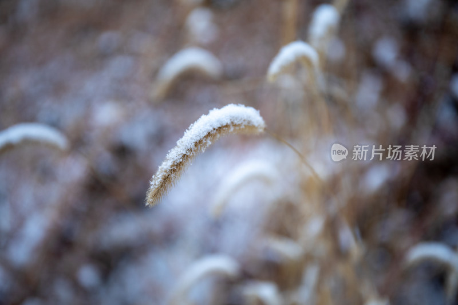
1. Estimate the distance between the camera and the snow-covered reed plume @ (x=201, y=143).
147 millimetres
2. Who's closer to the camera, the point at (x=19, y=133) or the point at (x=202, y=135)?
the point at (x=202, y=135)
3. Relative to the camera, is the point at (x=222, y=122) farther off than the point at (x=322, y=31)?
no
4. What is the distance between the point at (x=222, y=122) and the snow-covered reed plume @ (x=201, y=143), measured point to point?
13 millimetres
